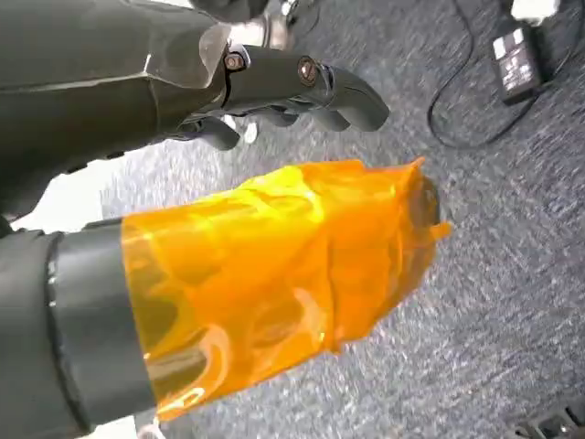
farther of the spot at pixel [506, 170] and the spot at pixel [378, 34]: spot at pixel [378, 34]
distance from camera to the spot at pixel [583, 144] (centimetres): 48.2
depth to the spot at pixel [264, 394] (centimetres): 81.6
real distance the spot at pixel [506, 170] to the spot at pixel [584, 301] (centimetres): 18.8
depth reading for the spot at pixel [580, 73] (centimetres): 49.4
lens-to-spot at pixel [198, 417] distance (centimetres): 96.3
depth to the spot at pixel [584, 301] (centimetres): 46.2
